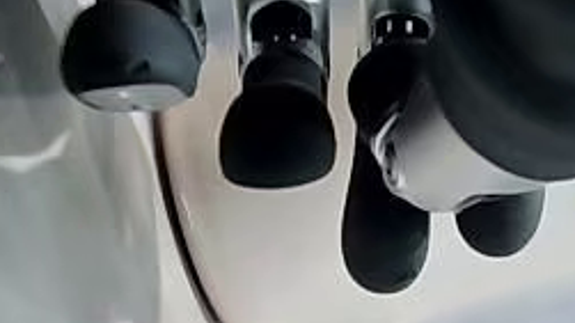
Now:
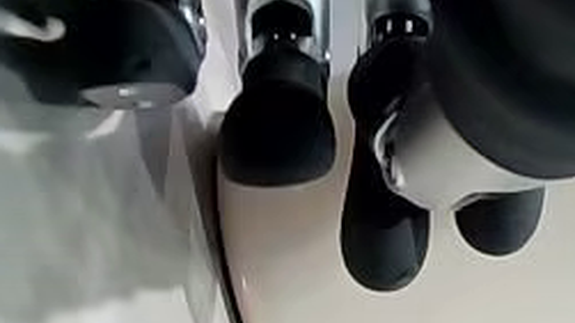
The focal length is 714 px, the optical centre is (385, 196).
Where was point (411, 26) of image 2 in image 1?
on the gripper
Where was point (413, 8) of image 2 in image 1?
on the gripper
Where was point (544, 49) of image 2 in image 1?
on the gripper
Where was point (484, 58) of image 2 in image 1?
on the gripper
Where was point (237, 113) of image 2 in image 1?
on the gripper
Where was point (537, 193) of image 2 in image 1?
on the gripper
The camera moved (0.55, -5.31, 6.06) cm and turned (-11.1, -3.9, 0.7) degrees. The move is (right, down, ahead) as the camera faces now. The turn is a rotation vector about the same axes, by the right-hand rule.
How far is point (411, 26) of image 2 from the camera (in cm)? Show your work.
In image 1: it moves with the camera, so can't triangulate
Estimated depth ≈ 13.1 cm
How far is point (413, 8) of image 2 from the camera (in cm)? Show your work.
In image 1: it moves with the camera, so can't triangulate
Estimated depth ≈ 13.1 cm
